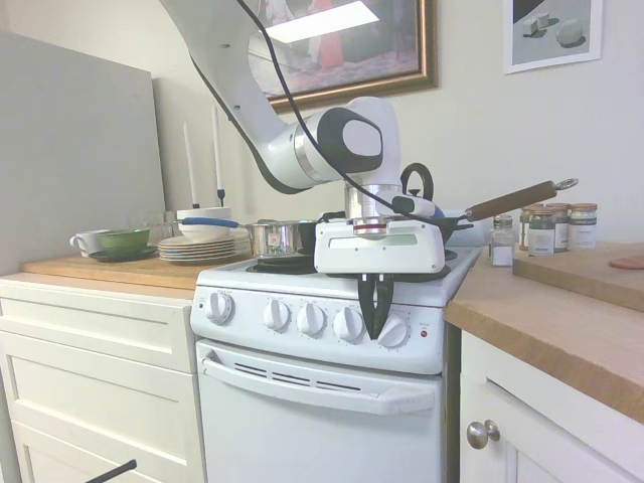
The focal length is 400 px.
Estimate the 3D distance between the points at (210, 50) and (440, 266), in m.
0.39
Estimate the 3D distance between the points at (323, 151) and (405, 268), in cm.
19.7
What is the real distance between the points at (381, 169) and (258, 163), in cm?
17.9
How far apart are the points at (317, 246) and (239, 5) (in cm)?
34.2
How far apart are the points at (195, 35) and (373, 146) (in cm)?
24.3
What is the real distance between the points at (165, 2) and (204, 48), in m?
0.06
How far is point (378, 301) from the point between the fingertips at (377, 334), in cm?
5.3
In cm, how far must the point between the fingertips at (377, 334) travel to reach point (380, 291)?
6.8
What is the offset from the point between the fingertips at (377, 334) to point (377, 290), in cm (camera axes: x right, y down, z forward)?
-0.2, -6.8, -1.2
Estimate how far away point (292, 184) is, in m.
0.57
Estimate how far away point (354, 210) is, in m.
0.57
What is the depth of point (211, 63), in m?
0.47
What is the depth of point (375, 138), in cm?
52.0
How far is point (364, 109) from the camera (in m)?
0.55
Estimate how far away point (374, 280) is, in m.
0.58
